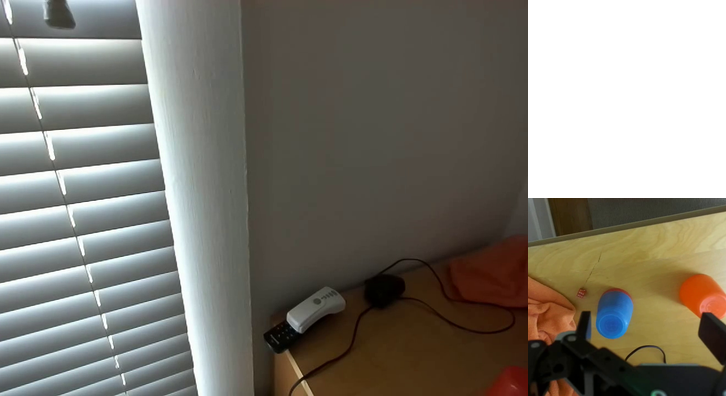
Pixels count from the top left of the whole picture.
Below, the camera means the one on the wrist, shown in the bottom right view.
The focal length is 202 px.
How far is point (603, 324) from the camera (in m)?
0.354
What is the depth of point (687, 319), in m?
0.439
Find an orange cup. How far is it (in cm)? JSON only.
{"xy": [704, 295], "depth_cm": 33.4}
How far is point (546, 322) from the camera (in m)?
0.432
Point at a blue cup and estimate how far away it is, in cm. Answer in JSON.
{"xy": [614, 313], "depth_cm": 34.6}
